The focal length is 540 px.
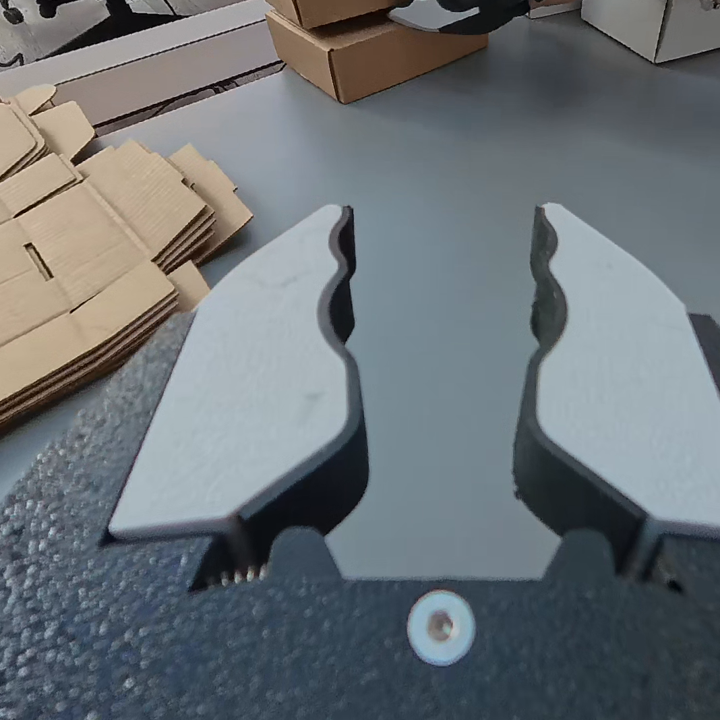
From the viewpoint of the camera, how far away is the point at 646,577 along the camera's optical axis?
6.6 cm

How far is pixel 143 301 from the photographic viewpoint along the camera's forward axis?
0.919 ft

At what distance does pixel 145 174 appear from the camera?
33.0 cm

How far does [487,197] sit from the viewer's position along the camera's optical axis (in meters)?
0.309

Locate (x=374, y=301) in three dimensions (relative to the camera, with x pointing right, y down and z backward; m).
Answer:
(0.010, -0.034, -0.277)

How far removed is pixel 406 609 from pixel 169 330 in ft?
0.194

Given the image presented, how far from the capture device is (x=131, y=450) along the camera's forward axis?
78mm

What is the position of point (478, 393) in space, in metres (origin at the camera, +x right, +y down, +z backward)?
(0.054, 0.011, -0.238)

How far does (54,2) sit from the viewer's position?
1705 millimetres

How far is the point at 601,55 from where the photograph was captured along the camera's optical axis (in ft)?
1.264

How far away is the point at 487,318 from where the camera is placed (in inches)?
10.17

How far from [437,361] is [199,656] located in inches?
8.00

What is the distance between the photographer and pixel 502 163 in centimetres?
32.4

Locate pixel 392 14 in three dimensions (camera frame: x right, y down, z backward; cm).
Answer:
(2.4, -25.7, -35.9)
